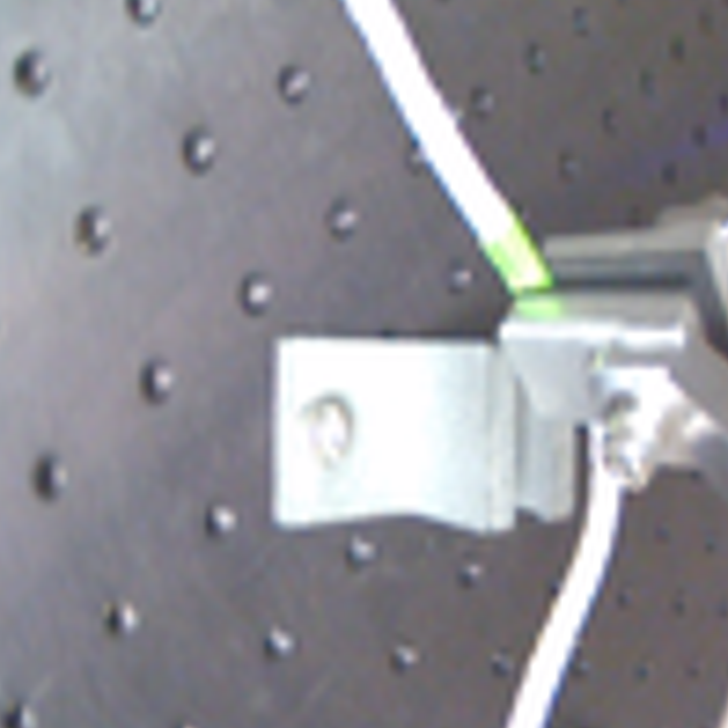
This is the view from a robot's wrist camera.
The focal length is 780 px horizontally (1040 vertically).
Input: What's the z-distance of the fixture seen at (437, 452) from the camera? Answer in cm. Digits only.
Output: 16.8
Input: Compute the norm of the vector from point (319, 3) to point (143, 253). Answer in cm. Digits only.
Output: 5.7
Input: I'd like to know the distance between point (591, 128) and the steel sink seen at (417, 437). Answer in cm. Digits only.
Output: no steel sink visible
